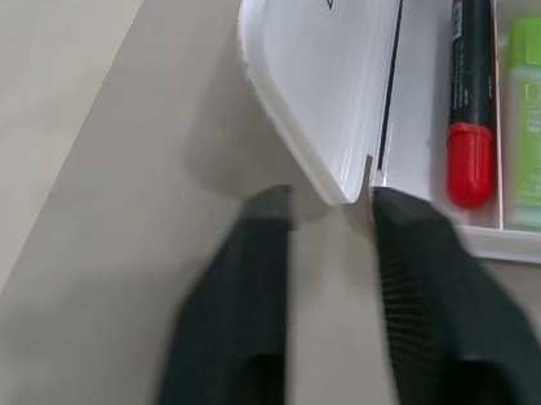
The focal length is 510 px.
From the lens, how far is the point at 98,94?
318 millimetres

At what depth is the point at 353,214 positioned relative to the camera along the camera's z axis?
0.724ft

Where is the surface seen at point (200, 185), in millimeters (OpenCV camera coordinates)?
(-34, -9, 251)

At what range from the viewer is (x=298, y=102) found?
0.159m

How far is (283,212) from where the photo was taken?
8.7 cm

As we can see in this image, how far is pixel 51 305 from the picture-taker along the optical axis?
0.242 m

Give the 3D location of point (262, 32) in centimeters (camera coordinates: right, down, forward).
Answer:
(-0.2, -4.6, 13.5)

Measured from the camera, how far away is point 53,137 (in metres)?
0.308

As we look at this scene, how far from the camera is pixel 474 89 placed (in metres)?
0.211

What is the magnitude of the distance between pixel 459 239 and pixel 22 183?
0.275m

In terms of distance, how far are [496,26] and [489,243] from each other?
0.114m

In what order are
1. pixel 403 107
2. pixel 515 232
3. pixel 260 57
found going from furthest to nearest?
pixel 403 107 > pixel 515 232 > pixel 260 57

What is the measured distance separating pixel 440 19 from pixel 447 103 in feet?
0.195

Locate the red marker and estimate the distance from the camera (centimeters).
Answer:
(469,103), 20.8 centimeters

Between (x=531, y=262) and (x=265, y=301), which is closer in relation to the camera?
(x=265, y=301)

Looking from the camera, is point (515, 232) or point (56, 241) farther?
point (56, 241)

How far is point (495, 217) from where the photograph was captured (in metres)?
0.192

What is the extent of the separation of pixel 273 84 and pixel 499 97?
123 millimetres
